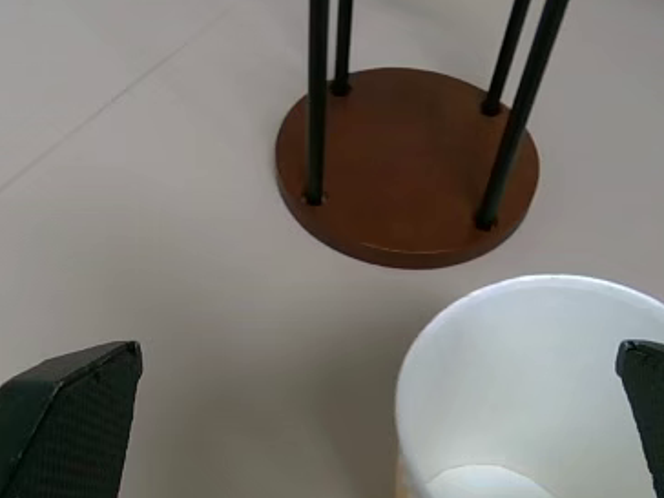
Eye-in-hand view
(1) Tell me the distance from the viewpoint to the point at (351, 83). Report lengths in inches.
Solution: 12.1 in
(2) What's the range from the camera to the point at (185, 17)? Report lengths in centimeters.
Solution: 33.7 cm
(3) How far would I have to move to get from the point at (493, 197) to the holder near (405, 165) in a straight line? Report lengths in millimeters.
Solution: 40 mm
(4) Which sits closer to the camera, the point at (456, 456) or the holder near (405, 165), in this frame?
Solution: the point at (456, 456)
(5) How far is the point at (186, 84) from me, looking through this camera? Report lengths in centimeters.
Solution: 30.8 cm
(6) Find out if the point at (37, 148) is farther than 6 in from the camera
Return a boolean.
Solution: true
